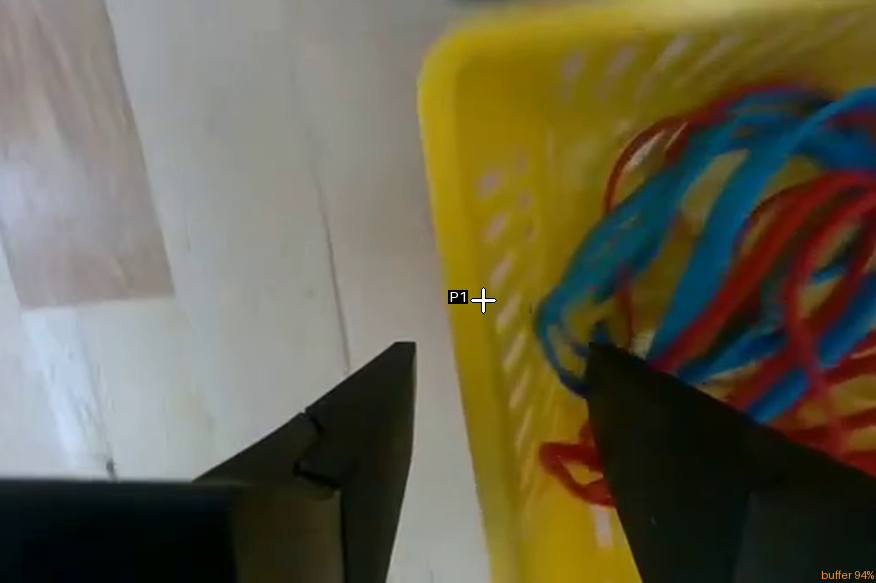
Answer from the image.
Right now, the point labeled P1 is 3.3cm from the gripper tips.
